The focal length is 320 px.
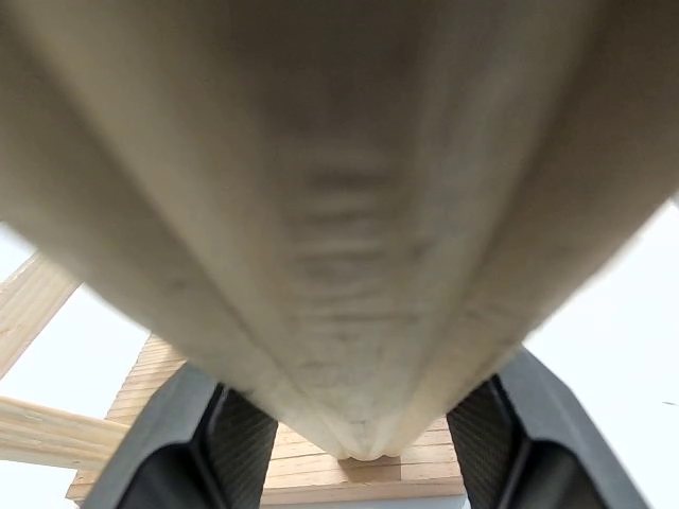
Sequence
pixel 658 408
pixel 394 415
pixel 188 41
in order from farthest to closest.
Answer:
1. pixel 658 408
2. pixel 394 415
3. pixel 188 41

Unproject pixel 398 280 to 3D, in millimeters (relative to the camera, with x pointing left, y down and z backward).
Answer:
(-7, 1, -46)

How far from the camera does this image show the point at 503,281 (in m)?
0.046

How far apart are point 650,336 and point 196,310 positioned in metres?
0.258

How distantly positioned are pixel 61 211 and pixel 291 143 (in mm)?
29

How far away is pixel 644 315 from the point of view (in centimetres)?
20.8

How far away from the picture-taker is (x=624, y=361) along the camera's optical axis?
19.1 cm

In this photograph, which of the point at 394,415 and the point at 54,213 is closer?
the point at 54,213

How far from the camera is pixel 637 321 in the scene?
20.6 centimetres

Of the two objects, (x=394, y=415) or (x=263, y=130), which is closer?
(x=263, y=130)

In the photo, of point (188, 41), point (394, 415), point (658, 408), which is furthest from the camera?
point (658, 408)

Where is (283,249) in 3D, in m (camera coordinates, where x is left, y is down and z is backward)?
(0.009, -0.003, -0.042)

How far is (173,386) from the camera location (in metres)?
0.062

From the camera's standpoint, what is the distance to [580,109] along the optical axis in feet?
0.113

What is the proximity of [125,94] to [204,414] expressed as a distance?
48 millimetres

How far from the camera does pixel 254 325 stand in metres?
0.051

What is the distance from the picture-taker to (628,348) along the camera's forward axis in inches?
7.70

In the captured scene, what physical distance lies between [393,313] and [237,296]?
2.3 centimetres

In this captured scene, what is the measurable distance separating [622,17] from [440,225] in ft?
0.086

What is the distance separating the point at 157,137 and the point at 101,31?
1.1cm

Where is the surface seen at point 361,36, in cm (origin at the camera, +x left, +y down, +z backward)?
(-0.1, -2.3, -3.0)

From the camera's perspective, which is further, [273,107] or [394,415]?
[394,415]

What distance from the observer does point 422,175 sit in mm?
37
